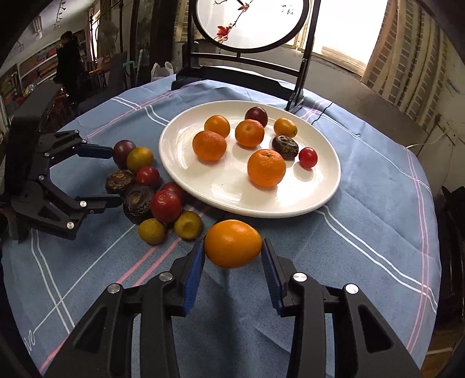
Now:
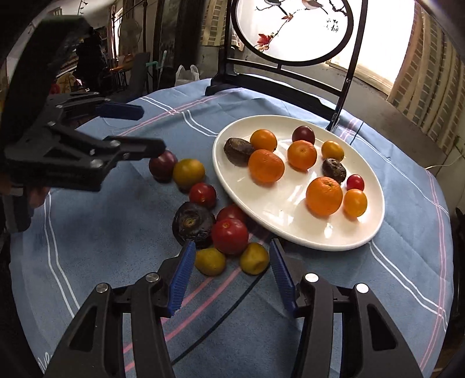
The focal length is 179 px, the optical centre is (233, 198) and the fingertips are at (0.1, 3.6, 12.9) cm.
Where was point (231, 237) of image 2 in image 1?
[165, 207]
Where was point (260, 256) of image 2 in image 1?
[189, 219]
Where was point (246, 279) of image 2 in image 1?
[185, 248]
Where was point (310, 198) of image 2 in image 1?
[250, 171]
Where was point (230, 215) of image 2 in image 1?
[167, 189]
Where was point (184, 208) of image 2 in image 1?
[131, 189]
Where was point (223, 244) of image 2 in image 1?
[160, 214]
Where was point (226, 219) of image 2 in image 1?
[162, 192]
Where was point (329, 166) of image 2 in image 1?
[277, 142]
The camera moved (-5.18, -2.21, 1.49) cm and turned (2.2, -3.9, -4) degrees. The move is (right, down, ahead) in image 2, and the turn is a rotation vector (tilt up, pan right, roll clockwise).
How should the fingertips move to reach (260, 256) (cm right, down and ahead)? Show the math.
Same point in image 1: (189, 219)
Lens distortion: small
With the camera's turn undone = (189, 219) rotated by (-2.2, 3.9, 4) degrees = (200, 223)
Shift in x = 200 - 260 = -60 px
Pixels from centre = 200 - 233 = -33 px
Depth = (focal length * move right - pixels from centre * move ahead) / shift = (179 * (-5.18) - (-33) * 1.49) / (-60) = (-927.22 - (-49.17)) / (-60) = -878.05 / (-60) = 14.6 cm
Right of the camera ~ 2.3 cm
Down from the camera ~ 5.0 cm
From the fingertips = (right, down, depth) - fingertips = (2.3, 5.0, 14.6) - (0.1, 3.6, 12.9) = (2.2, 1.4, 1.7) cm
Between the fingers? maybe
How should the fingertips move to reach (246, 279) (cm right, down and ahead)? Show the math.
Same point in image 1: (185, 248)
Lens distortion: too large to triangulate
Depth ~ 15.3 cm
Right of the camera ~ 1.2 cm
Down from the camera ~ 7.5 cm
From the fingertips = (right, down, depth) - fingertips = (1.2, 7.5, 15.3) - (0.1, 3.6, 12.9) = (1.1, 3.9, 2.4) cm
Between the fingers? no
